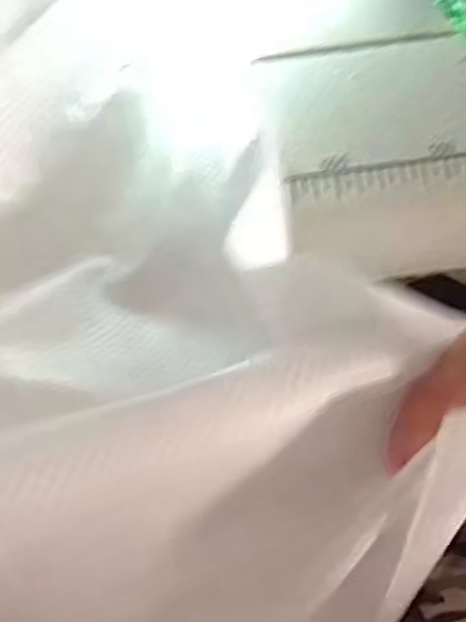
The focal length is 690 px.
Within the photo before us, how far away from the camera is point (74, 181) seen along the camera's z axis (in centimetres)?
27.8

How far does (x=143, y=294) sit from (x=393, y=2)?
0.663ft

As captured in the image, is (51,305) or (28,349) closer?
(28,349)

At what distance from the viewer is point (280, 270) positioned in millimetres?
201

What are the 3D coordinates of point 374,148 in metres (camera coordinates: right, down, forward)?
(0.065, -0.075, 0.317)

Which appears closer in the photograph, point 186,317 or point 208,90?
point 186,317

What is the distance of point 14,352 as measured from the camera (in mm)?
214

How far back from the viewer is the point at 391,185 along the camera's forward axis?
31.1 centimetres

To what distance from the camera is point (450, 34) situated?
0.329m

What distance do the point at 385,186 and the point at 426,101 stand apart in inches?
1.92

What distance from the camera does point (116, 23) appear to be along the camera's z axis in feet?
1.094

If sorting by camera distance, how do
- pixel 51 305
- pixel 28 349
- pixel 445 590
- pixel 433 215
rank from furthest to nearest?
pixel 445 590 > pixel 433 215 > pixel 51 305 > pixel 28 349

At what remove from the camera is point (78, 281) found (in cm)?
25.9

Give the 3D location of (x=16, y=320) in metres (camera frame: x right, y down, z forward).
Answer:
(-0.071, 0.003, 0.230)

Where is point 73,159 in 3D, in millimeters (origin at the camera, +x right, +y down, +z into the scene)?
(-63, -60, 279)

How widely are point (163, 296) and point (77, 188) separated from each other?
0.201 feet

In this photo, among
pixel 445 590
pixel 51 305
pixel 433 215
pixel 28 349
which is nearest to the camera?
pixel 28 349

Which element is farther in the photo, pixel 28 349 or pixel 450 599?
pixel 450 599

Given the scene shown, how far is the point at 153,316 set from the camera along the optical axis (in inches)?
9.63

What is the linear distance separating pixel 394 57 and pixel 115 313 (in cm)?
19.0

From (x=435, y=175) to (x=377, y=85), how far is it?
5.3cm

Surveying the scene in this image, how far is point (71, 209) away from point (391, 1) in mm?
191

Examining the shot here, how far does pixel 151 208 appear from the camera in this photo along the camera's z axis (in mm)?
283
